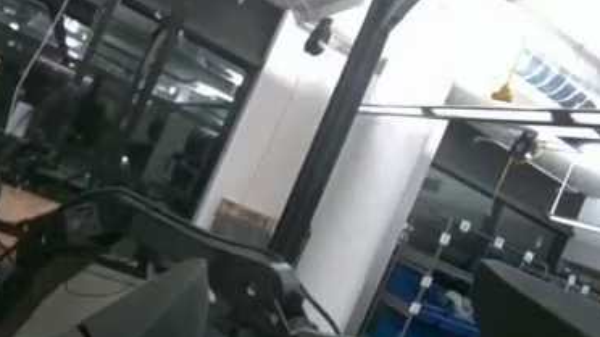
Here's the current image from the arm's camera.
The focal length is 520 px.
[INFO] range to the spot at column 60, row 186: 2.97m
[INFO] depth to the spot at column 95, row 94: 4.16m
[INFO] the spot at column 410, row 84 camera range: 4.15m
